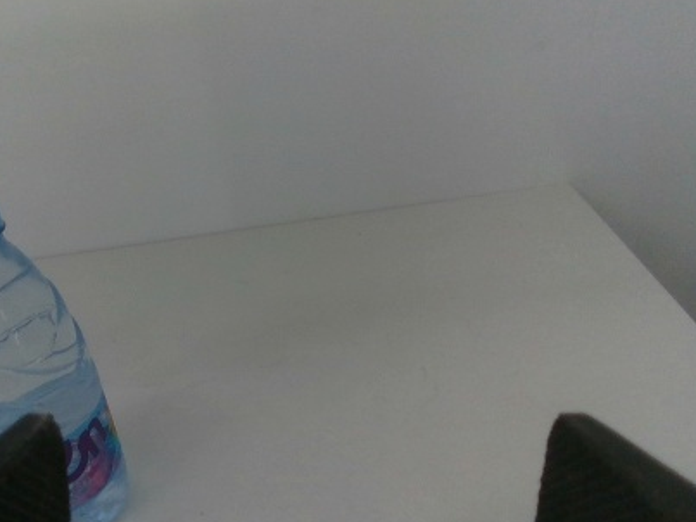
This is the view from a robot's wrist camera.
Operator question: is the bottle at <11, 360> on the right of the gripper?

No.

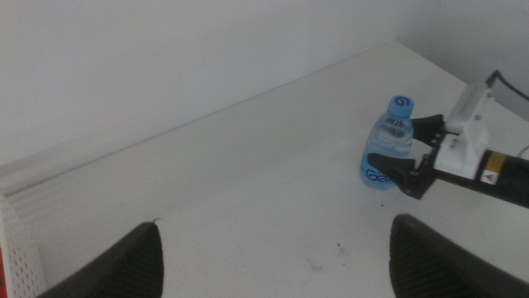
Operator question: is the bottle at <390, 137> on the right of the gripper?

Yes.

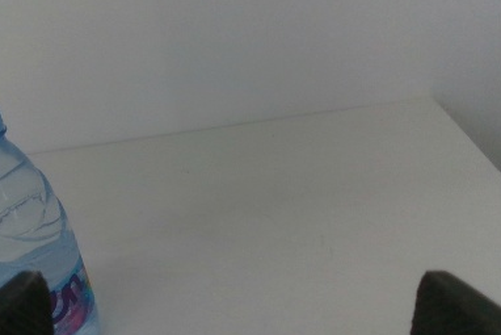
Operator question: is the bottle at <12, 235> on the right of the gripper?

No.

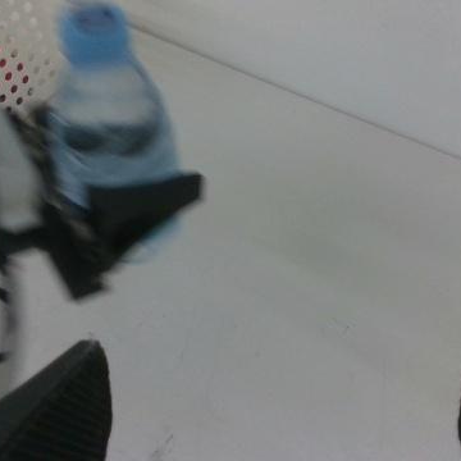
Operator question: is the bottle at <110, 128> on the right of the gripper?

No.

